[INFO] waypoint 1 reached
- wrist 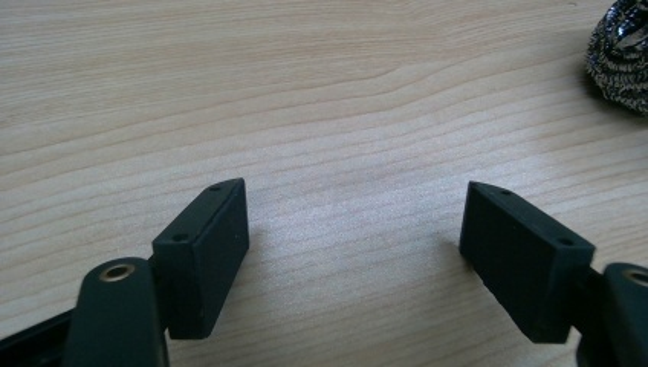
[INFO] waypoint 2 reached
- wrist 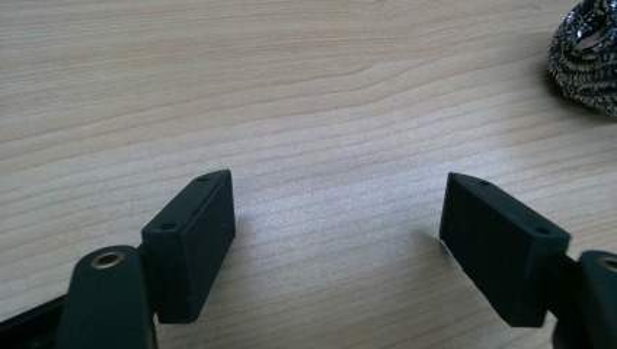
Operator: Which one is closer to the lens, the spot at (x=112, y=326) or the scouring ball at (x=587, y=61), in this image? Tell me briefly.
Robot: Looks like the spot at (x=112, y=326).
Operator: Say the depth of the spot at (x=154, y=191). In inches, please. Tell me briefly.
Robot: I'd say 4.5 inches.
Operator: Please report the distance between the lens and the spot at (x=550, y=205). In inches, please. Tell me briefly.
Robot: Maybe 4.6 inches.
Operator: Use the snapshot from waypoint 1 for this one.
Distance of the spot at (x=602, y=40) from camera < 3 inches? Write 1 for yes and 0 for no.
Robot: 0
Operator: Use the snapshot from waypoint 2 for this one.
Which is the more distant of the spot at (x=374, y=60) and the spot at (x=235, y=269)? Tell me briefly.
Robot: The spot at (x=374, y=60) is the more distant one.
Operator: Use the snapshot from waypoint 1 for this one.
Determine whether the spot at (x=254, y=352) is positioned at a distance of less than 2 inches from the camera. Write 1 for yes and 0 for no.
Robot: 0
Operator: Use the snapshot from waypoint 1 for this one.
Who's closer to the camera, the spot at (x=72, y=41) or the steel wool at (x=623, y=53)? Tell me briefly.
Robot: Pretty sure it's the steel wool at (x=623, y=53).
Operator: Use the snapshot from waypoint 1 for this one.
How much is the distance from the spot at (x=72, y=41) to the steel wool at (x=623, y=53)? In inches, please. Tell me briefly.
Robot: Roughly 9.1 inches.
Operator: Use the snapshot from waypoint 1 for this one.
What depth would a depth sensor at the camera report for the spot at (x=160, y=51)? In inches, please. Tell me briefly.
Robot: Approximately 5.9 inches.
